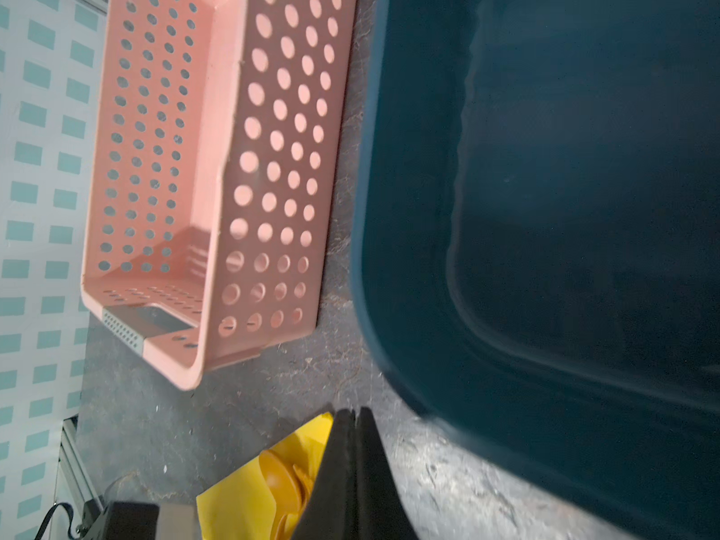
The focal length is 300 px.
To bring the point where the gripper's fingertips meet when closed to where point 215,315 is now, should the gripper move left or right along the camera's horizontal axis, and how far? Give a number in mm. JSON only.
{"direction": "left", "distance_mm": 63}

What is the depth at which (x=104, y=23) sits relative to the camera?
1.727 ft

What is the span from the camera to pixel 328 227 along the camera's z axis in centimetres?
20.3

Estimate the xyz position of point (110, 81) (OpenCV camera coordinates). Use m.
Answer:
(-0.211, -0.149, 0.246)

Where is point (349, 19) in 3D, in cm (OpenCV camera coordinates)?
(-0.7, -15.0, 18.6)

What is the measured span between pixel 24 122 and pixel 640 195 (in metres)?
0.771

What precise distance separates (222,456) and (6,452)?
1.930 feet

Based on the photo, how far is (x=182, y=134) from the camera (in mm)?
292

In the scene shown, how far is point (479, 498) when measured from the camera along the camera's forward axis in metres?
0.146

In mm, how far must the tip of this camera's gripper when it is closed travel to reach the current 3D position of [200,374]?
80

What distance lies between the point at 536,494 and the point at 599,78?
162mm

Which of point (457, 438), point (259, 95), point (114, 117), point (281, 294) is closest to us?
point (457, 438)

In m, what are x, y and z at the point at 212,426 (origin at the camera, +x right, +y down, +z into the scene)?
(-0.136, 0.134, 0.280)

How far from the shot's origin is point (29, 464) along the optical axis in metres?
0.560

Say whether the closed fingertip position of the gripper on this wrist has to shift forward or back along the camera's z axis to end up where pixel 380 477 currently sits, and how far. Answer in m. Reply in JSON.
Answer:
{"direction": "back", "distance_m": 0.027}

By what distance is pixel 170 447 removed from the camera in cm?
32.5

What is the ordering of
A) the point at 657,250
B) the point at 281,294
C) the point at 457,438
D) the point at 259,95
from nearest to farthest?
1. the point at 457,438
2. the point at 657,250
3. the point at 259,95
4. the point at 281,294

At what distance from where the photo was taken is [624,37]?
11.4cm

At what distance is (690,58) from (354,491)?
0.167 meters

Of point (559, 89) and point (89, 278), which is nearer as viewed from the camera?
point (559, 89)

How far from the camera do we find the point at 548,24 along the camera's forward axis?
0.128 m

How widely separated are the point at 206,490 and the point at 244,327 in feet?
0.732

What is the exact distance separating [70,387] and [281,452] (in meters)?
0.634

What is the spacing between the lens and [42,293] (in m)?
0.530

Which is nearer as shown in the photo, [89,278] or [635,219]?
[635,219]

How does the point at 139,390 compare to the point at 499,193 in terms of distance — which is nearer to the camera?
the point at 499,193

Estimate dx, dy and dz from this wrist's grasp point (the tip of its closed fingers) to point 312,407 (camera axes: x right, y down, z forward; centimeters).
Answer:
(-3.0, 4.0, 11.2)
